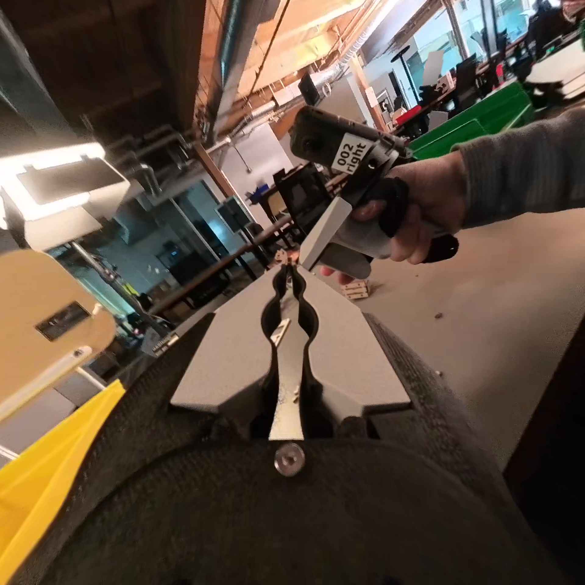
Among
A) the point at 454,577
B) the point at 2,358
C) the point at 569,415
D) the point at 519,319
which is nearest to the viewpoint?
the point at 454,577

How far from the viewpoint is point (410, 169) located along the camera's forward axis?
207 millimetres

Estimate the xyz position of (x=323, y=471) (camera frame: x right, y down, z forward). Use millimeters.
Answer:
(6, 35, 48)

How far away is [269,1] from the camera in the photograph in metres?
2.675

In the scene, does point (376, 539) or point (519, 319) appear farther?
point (519, 319)

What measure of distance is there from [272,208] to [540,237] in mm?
2850

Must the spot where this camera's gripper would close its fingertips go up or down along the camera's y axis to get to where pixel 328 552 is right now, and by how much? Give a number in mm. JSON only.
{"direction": "down", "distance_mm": 57}

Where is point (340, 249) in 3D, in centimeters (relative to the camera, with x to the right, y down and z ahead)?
(4.3, -3.8, 22.0)

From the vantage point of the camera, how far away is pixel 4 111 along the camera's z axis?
2503 mm

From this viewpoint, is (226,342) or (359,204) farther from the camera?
(359,204)

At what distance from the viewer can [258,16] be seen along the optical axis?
8.999ft

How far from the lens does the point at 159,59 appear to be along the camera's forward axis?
11.425ft

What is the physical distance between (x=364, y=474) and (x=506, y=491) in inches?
1.16

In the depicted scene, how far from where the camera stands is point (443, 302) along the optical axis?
0.847 ft

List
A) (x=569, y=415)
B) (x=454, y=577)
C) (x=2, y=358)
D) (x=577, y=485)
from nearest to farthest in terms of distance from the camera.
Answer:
(x=454, y=577)
(x=577, y=485)
(x=569, y=415)
(x=2, y=358)

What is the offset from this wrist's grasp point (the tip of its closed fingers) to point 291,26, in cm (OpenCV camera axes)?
(-1.4, -462.2, 413.4)

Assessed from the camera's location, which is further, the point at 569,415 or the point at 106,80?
the point at 106,80

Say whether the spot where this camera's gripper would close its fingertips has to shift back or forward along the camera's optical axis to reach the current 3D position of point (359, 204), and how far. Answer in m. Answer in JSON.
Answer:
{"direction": "forward", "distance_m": 0.031}

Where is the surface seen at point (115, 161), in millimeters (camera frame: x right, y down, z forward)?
(-2888, -2134, 3994)

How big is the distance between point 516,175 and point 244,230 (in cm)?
232.4

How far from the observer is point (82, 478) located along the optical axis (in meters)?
0.051

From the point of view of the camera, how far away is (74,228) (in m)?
0.708

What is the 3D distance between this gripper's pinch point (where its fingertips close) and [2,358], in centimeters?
54.3

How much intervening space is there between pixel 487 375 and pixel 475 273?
0.447ft

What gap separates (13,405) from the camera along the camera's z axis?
374 millimetres

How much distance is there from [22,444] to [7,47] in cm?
405.2

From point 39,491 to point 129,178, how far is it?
5.297 metres
